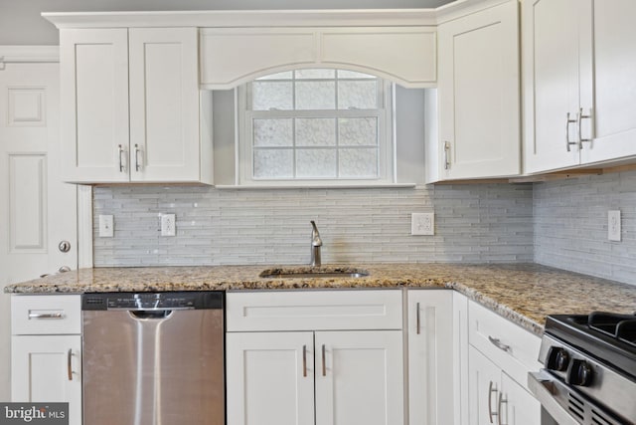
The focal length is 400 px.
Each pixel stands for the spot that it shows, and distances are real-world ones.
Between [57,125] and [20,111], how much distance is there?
0.74 ft

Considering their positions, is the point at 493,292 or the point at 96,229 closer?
the point at 493,292

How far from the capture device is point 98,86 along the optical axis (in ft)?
6.49

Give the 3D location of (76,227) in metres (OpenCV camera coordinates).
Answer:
(-1.39, 0.09, 2.31)

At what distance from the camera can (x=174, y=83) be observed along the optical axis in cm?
198

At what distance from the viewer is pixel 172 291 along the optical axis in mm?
1728

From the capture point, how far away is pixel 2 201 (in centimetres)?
232

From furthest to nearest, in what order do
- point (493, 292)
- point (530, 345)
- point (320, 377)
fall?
point (320, 377), point (493, 292), point (530, 345)

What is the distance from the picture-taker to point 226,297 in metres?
1.76

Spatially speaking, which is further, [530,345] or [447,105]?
[447,105]

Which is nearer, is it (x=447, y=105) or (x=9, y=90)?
(x=447, y=105)

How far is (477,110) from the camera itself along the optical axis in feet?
6.19

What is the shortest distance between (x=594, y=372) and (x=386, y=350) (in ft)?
3.35

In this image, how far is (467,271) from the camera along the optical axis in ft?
6.56

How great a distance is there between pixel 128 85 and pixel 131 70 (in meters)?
0.07

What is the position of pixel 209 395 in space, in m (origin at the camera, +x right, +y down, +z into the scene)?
(-0.47, 0.78, 1.73)

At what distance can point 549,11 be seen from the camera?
5.06ft

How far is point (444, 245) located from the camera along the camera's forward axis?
2.30 metres

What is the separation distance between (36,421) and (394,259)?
1.87 metres

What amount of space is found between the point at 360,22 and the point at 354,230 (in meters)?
1.09

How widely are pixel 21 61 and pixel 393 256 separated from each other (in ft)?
7.89

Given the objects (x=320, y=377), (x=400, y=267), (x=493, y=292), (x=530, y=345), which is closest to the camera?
(x=530, y=345)

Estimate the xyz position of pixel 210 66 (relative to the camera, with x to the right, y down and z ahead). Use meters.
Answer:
(-0.53, -0.72, 1.99)
